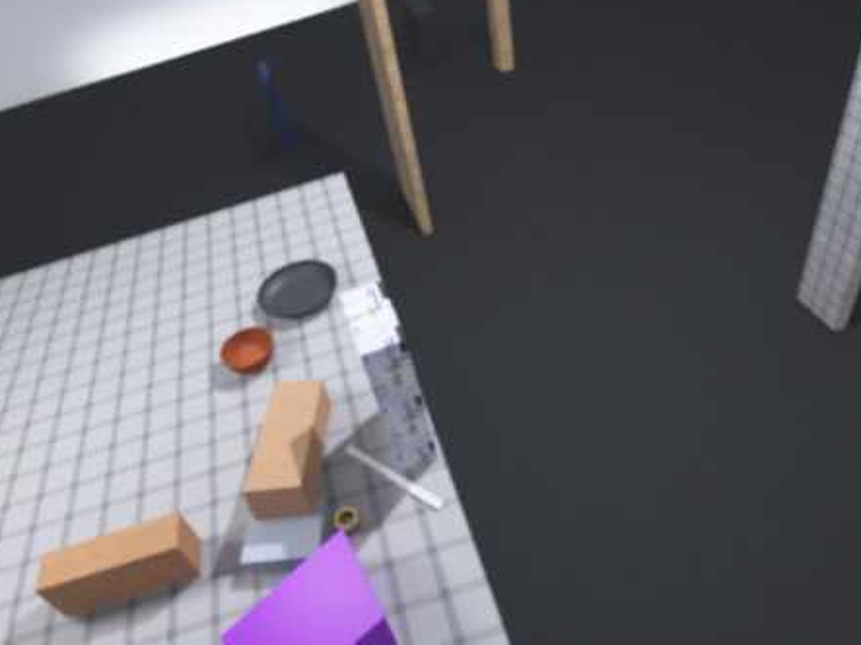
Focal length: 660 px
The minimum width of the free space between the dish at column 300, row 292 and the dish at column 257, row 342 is 1.4 inches.
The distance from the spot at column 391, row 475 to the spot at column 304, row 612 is 7.1 inches.
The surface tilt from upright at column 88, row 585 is 1°.
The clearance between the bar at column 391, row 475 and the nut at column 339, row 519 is 2.1 inches.
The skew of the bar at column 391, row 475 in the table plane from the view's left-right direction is 37°.
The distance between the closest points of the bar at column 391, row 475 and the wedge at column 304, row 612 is 3.6 inches.
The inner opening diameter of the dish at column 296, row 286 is 4.9 inches.
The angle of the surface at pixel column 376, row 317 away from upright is 90°.
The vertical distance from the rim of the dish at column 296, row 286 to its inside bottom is 0.8 inches.
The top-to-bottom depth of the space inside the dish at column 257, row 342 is 0.9 inches.
